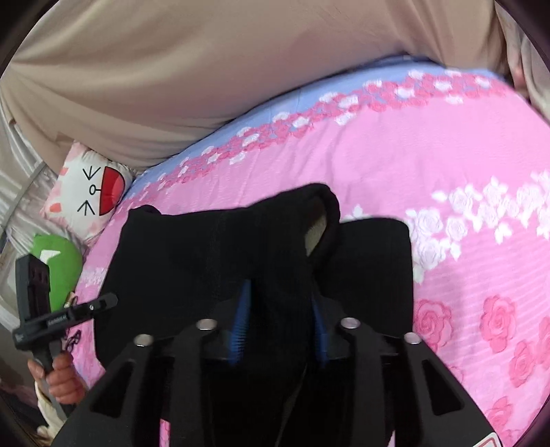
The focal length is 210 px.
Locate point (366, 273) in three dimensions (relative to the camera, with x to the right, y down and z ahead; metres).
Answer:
(0.064, 0.030, 0.139)

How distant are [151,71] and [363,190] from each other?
1.530 ft

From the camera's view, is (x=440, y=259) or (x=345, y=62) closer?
(x=440, y=259)

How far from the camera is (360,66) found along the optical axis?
1.103ft

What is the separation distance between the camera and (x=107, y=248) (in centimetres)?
48.8

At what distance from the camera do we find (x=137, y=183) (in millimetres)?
691

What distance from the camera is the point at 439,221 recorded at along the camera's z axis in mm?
132

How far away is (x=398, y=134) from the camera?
0.684 feet

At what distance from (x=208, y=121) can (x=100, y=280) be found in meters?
0.491

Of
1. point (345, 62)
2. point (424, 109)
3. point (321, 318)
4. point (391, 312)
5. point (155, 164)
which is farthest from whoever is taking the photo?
point (155, 164)

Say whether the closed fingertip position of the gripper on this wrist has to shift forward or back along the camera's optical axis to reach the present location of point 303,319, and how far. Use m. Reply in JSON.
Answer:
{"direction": "back", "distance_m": 0.028}

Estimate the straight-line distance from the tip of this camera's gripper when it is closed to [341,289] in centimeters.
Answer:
4.6

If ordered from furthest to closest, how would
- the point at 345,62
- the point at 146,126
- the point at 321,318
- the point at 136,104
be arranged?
1. the point at 146,126
2. the point at 136,104
3. the point at 345,62
4. the point at 321,318

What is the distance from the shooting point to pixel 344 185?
20.3cm

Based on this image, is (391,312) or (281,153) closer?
(391,312)

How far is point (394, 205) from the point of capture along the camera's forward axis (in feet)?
0.532

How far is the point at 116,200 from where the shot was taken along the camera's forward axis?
26.89 inches

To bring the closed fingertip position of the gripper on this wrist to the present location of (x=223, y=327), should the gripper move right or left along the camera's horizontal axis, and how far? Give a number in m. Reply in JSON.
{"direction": "left", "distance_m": 0.023}

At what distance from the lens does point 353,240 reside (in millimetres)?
159

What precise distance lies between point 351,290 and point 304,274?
4.6cm

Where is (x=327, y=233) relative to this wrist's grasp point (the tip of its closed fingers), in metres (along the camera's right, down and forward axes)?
(0.036, -0.034, 0.025)

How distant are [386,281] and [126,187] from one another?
0.931m

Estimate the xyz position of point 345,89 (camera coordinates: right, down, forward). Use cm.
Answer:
(13.3, -27.2, 32.9)

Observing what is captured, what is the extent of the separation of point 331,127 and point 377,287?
241 mm

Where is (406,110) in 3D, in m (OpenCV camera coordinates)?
(0.186, -0.172, 0.228)

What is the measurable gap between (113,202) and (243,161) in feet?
2.249
